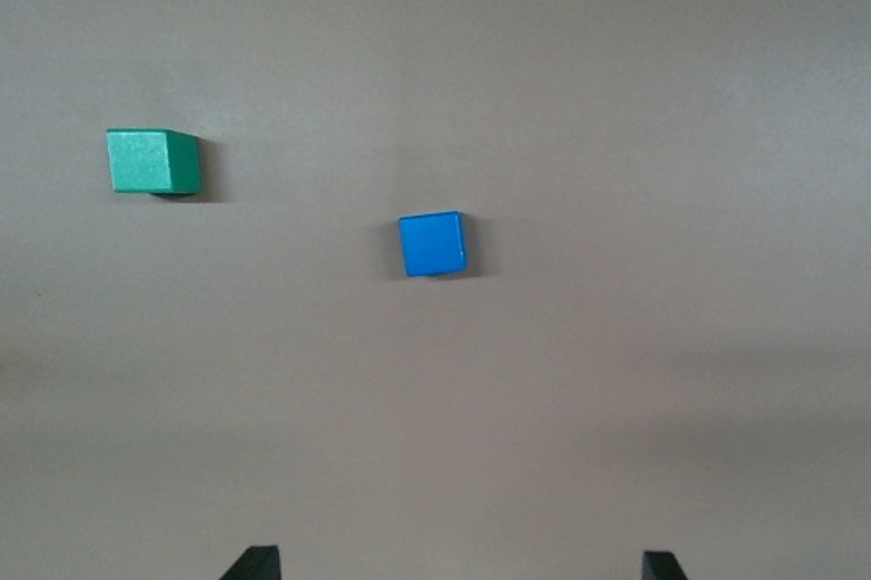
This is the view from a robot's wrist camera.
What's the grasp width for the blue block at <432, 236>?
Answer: 0.052 metres or so.
